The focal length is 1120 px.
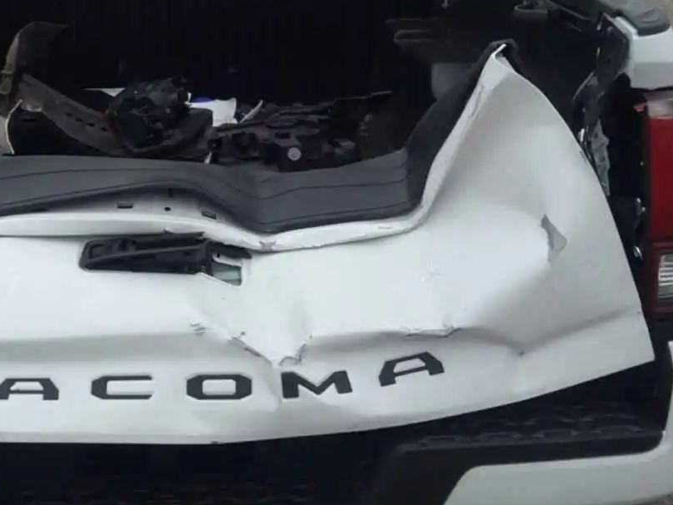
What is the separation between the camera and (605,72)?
215 centimetres

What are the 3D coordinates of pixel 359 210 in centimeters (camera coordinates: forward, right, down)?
(222, 4, -8)

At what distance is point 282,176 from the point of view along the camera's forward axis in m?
2.49

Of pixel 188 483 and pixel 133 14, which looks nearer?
pixel 188 483

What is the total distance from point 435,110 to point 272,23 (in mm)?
1757

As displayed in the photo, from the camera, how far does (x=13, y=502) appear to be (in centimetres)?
203

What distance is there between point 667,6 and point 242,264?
32.4ft

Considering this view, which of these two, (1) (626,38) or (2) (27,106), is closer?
(1) (626,38)

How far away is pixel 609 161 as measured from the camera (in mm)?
2231

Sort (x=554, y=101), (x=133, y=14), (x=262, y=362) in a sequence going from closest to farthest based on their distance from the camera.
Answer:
(x=262, y=362)
(x=554, y=101)
(x=133, y=14)

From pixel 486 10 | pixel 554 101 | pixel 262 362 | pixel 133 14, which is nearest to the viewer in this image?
pixel 262 362

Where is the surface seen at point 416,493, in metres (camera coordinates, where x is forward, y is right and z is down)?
(2.06, 0.14, 0.42)

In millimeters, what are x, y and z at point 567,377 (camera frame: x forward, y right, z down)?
(2130, 411, 221)

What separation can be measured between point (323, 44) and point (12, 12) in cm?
112

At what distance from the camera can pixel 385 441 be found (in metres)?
2.07

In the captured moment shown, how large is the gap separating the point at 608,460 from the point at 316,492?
54cm

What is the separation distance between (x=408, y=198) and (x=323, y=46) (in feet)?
6.35

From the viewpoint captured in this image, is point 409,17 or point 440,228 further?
point 409,17

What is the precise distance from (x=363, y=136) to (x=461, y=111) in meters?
1.39

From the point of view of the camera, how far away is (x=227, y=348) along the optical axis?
195 cm

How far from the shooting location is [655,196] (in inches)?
85.2

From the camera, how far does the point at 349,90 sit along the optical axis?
4.09 m

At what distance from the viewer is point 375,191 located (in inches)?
90.3
